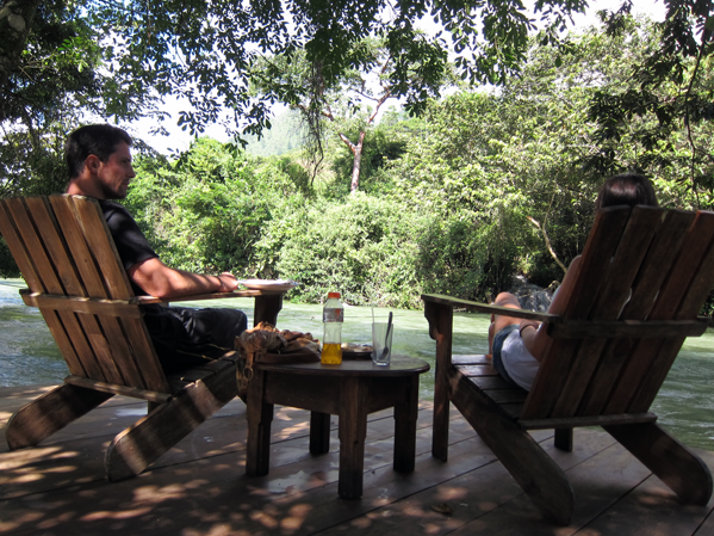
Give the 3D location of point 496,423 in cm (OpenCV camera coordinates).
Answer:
(48, 53, 200)

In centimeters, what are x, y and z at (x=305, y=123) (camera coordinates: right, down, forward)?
(-69, -195, 782)

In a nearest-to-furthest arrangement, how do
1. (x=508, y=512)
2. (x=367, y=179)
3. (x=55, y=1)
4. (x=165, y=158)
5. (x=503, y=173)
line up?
(x=508, y=512), (x=55, y=1), (x=165, y=158), (x=503, y=173), (x=367, y=179)

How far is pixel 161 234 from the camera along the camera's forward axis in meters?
17.4

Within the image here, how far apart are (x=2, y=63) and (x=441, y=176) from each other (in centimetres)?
1188

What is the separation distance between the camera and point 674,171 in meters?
10.7

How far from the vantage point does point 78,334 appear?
220 centimetres

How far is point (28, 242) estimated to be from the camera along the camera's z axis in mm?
2167

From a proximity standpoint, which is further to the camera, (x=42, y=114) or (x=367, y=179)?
(x=367, y=179)

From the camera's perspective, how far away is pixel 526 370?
2.16 metres

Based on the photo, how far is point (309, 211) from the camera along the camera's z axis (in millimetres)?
14907

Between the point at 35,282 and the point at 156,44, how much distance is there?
5.53 meters

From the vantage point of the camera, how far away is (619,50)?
14.6 metres

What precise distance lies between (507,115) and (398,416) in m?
14.5

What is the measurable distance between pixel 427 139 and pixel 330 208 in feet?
13.6

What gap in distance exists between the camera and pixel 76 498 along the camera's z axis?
1813 millimetres

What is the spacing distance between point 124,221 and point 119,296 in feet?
0.97

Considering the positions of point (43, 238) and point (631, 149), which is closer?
point (43, 238)

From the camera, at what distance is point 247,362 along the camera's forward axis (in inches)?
80.7

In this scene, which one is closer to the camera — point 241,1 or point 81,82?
point 241,1

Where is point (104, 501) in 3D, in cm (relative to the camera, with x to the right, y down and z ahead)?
(-78, 72, 179)

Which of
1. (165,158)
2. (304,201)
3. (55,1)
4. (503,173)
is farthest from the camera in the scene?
(304,201)

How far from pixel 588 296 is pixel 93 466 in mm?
1821
